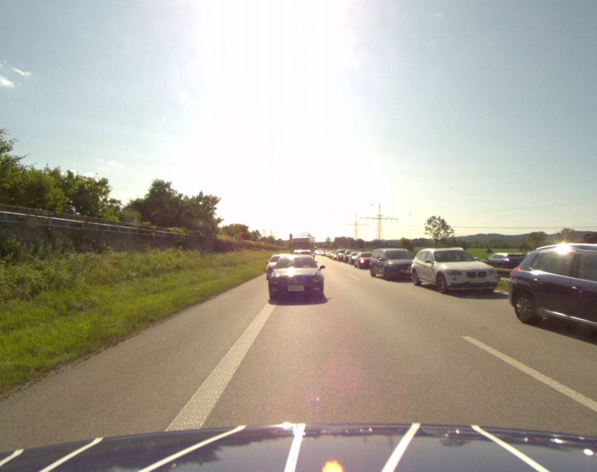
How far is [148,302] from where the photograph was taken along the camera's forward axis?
11368mm

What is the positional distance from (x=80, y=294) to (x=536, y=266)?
1186 centimetres

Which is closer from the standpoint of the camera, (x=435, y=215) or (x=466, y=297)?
(x=466, y=297)

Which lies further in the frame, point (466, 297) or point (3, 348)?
point (466, 297)

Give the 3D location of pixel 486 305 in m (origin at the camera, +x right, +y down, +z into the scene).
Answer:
(5.34, 1.98, 9.39)

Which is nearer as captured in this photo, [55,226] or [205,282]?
[55,226]

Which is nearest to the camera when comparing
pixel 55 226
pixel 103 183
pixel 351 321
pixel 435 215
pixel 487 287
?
pixel 351 321

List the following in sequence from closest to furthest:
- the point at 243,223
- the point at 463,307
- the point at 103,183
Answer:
the point at 463,307, the point at 103,183, the point at 243,223

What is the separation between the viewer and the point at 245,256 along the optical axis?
38.3 metres

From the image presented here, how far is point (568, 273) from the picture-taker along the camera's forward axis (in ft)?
19.5

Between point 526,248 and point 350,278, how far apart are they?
1290 inches

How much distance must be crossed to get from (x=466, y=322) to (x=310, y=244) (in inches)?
1419

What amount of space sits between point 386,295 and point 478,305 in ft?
10.7

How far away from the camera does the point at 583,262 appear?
5443 mm

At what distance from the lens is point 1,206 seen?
1114 cm

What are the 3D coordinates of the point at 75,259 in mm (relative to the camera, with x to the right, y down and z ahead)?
(-8023, 878, 12293)

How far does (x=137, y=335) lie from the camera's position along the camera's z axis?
7.13 m

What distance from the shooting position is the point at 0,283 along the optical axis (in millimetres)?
8394

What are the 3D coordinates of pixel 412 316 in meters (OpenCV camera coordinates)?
(2.86, 1.99, 8.25)

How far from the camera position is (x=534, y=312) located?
20.4 ft

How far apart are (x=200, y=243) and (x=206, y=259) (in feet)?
8.03

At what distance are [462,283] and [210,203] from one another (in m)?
26.5

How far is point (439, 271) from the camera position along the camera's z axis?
453 inches
